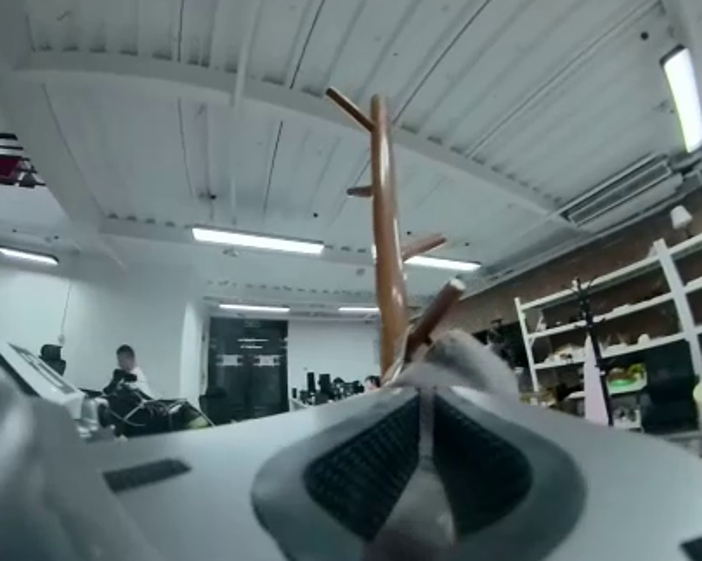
Tell me how far it is between the spot at pixel (316, 96) and the pole @ (385, 260). Give it in cm. Answer in a sentence. -> The distance of the spot at pixel (316, 96) from the pole @ (385, 260) is about 166 cm.
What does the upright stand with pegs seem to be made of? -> Wood
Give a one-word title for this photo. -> Workspace
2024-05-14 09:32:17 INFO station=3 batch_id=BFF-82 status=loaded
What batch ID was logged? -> The batch ID is BFF-82.
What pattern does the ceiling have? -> The ceiling has long parallel ridges or lines running across it.
